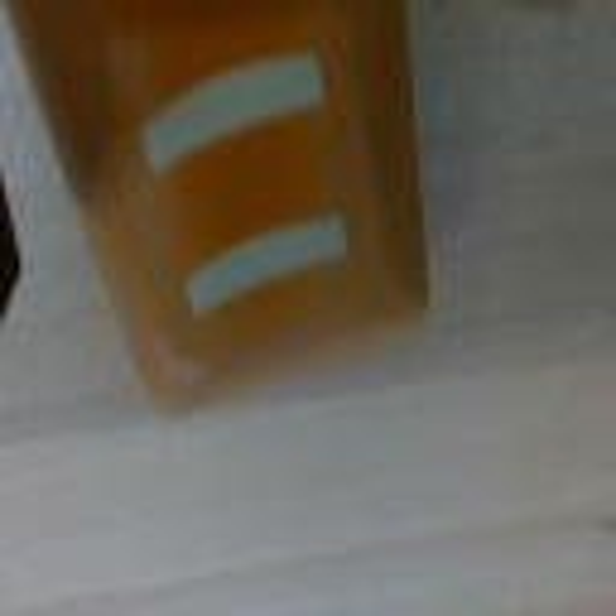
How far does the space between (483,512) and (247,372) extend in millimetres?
76

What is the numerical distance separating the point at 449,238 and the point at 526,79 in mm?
23

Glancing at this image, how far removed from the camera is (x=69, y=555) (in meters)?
0.129

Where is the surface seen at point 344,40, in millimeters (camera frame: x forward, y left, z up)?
(70, -4, 23)

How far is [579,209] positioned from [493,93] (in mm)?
24

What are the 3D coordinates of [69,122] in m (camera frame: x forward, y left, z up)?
(0.073, 0.029, 0.017)

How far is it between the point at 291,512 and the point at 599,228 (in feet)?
0.245

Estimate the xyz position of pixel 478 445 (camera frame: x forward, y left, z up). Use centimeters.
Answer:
(12.7, -3.6, -2.2)

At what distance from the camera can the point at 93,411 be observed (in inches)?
4.45

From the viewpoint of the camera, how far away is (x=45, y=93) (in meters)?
0.073

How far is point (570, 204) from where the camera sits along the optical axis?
10.4 cm

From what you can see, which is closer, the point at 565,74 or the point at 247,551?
the point at 565,74

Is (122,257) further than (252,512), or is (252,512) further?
(252,512)

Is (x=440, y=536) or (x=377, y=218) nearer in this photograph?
(x=377, y=218)

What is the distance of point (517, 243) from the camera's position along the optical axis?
0.106m

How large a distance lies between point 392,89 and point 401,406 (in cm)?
5.7

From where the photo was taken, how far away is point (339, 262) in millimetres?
76

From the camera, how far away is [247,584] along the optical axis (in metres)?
0.139

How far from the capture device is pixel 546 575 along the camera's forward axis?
0.486 feet

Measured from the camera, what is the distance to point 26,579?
0.431 feet
